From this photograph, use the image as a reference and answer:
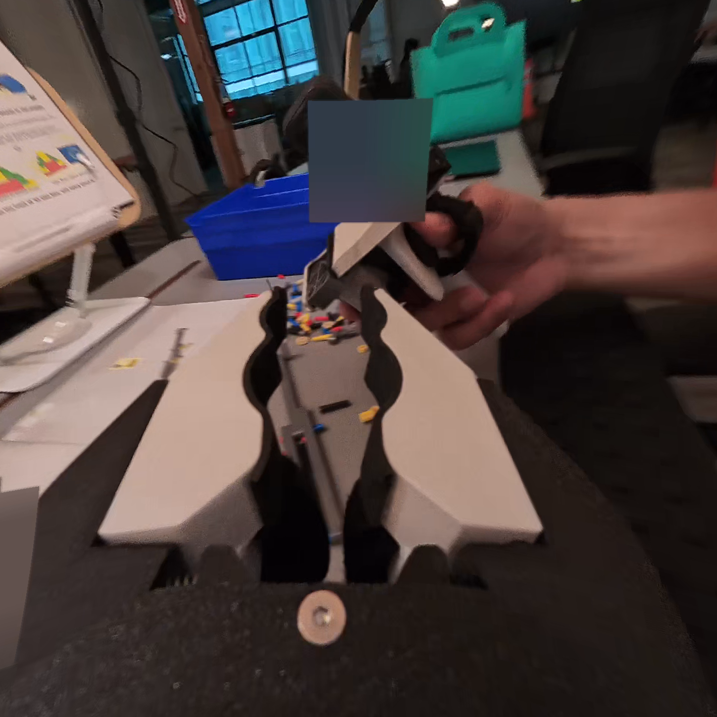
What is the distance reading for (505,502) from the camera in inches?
2.81

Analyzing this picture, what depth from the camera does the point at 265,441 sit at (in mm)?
78

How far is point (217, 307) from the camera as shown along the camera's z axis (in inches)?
20.29

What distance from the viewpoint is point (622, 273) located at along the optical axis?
0.276m

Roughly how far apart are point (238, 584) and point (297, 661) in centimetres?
1.4

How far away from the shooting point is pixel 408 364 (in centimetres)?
10.2

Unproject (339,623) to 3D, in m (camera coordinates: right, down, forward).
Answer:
(-0.003, 0.034, 0.053)

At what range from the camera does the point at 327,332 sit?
1.358 ft

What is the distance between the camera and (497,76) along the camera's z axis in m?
1.143

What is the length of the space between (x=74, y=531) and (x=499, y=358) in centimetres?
31.5

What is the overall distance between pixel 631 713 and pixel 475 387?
0.058 metres

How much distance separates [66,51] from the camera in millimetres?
3656

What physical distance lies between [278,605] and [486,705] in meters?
0.025

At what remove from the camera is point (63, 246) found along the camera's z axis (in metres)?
0.436

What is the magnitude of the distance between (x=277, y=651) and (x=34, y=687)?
27mm

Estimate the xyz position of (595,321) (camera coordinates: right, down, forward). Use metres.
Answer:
(0.183, -0.031, 0.326)

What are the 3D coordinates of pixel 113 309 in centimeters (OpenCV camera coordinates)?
(-37.6, -7.8, 57.7)
